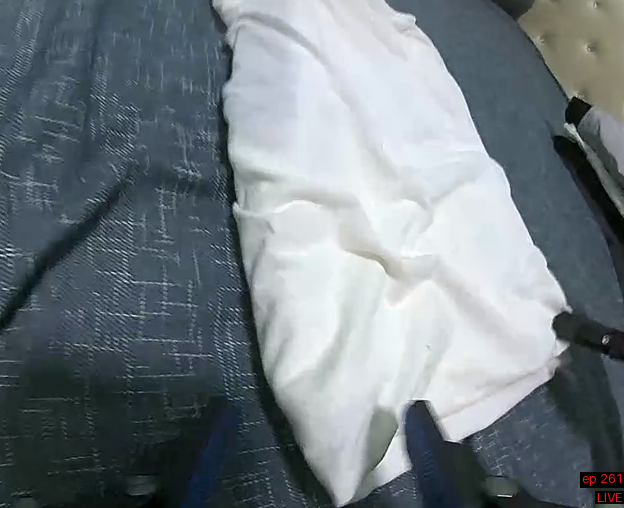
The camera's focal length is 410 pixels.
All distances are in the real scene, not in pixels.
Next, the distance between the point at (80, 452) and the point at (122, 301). 45 mm
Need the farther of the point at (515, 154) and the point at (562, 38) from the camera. The point at (562, 38)
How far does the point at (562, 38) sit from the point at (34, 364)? 1125 mm
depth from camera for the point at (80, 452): 82 mm
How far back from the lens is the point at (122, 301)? 106 mm
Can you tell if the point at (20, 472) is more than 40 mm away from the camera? Yes
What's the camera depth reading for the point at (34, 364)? 84 mm
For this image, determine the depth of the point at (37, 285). 92 mm
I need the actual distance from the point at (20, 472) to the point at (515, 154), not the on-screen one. 465 mm
